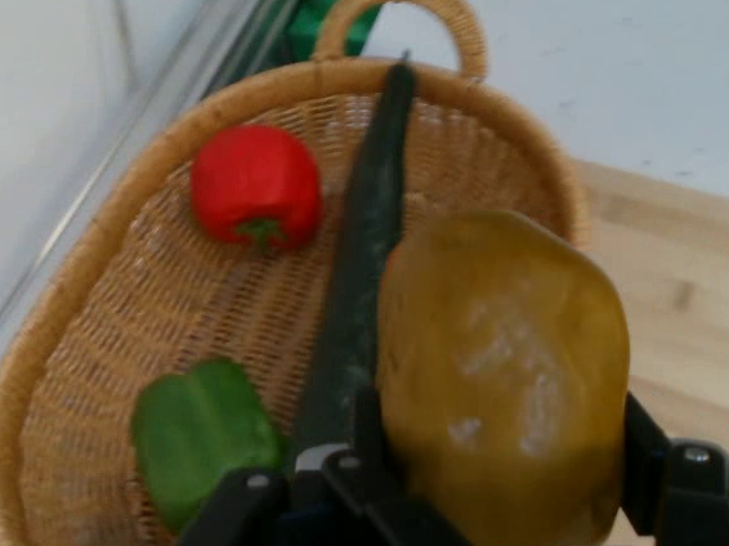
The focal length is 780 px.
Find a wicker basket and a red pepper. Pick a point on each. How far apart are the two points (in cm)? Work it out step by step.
Wicker basket: at (72, 330), depth: about 42.3 cm
Red pepper: at (258, 186), depth: about 44.1 cm
Difference in the image plane: about 12.7 cm
Depth difference = 44.1 - 42.3 = 1.8 cm
Distance = sqrt(difference in the image plane^2 + depth difference^2) = sqrt(12.7^2 + 1.8^2) = 12.8 cm
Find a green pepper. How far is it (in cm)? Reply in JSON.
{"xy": [201, 437], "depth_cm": 35.9}
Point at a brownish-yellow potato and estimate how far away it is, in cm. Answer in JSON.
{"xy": [502, 376], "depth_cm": 14.5}
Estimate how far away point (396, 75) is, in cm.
46.2
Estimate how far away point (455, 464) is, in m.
0.14
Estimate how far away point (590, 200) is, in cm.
49.9
